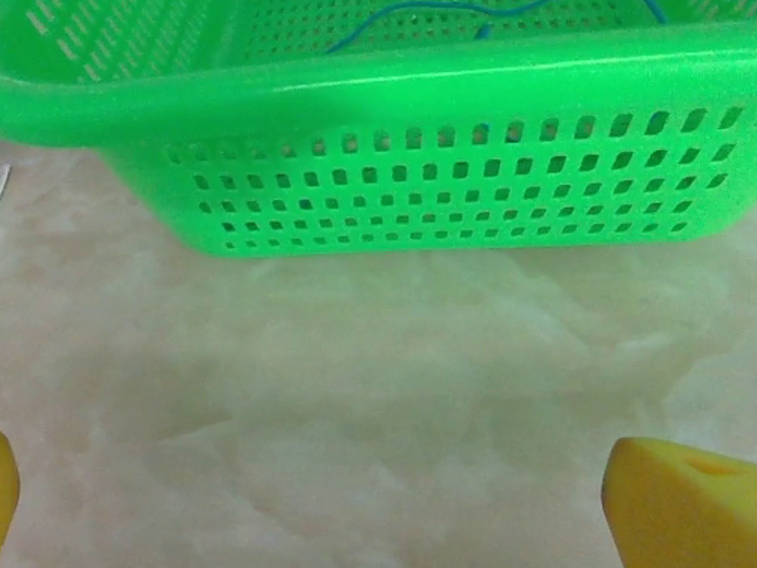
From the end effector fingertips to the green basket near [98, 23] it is 17.1 centimeters.
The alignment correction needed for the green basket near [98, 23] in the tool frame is 7.3 centimeters left and 5.3 centimeters up.
